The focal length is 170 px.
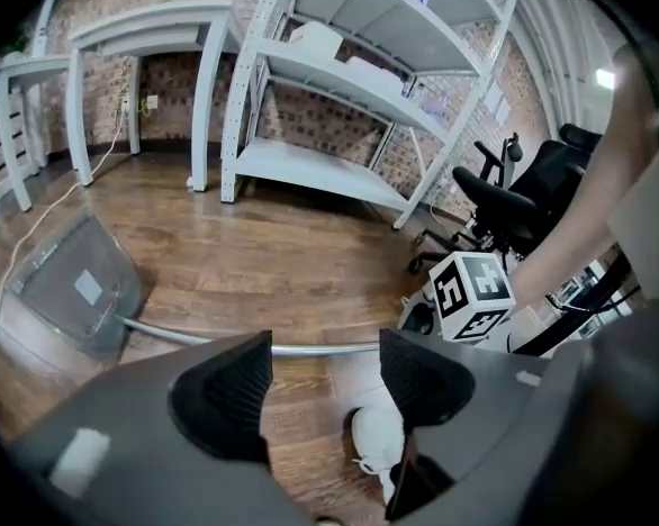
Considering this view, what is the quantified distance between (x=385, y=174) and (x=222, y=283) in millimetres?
1506

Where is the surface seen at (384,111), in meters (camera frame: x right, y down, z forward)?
(0.305, -0.837, 0.711)

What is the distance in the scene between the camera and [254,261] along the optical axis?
485 mm

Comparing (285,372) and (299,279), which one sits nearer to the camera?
(285,372)

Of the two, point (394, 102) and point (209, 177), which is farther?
point (209, 177)

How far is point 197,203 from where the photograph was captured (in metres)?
0.553

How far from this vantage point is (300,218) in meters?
0.732

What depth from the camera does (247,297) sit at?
0.401 m

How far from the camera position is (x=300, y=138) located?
997 millimetres

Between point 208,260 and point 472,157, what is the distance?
8.108ft

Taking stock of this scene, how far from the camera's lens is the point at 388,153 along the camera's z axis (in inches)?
47.81

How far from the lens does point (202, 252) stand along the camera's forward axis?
0.432m

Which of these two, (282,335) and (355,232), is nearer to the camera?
(282,335)

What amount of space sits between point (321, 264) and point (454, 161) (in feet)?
6.229

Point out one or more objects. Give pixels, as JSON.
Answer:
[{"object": "office chair", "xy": [520, 192]}]

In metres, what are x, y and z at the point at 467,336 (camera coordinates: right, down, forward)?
(0.156, 0.086, 0.155)

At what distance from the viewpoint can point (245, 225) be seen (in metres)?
0.575

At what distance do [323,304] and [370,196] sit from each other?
1.960 feet
